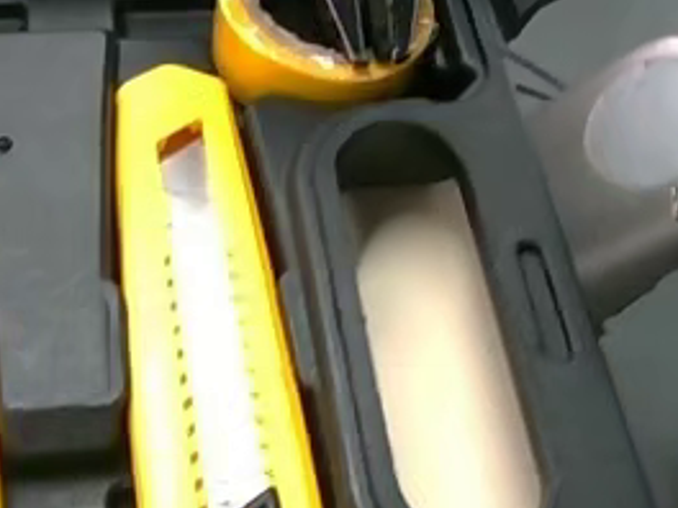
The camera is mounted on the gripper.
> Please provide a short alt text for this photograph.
A close view of a long, bright item with a silvery central strip, lying beside a rounded opening in a dark moulded surface.
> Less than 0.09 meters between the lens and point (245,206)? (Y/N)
N
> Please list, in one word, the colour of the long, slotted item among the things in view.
Yellow
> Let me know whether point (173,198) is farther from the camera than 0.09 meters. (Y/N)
Y
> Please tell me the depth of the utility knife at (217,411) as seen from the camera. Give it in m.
0.184 meters
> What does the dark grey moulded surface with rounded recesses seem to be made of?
It seems to be made of moulded plastic.
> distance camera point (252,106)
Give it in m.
0.224 meters
